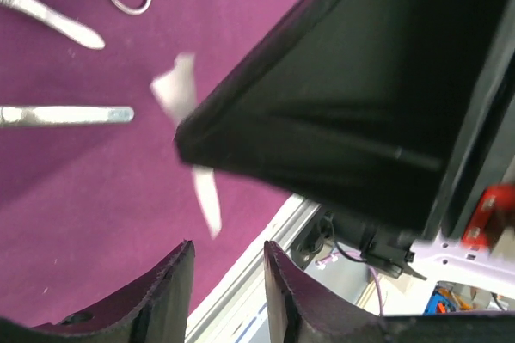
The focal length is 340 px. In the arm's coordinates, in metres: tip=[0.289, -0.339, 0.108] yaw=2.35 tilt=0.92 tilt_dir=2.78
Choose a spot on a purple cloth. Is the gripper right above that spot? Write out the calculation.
Purple cloth: at (76, 209)
Where the gripper would land: (113, 179)
Offset right in the picture ≈ -0.025 m
Offset up in the picture ≈ -0.009 m
Picture right, in the arm's axes = (cos(yaw), sin(yaw)) = (cos(2.35), sin(2.35)) = (-0.703, 0.711)
Picture up, in the arm's axes = (-sin(yaw), cos(yaw)) = (-0.711, -0.703)
Move = offset right × picture right + offset up × picture up = -0.025 × (-0.703, 0.711) + (-0.009) × (-0.711, -0.703) = (0.024, -0.011) m
Goal = tip + move = (0.289, -0.339) + (0.024, -0.011) = (0.313, -0.350) m
Distance to move = √(0.024² + (-0.011)²) = 0.026 m
Lined up (within 0.02 m)? 0.026 ≥ 0.02, so no
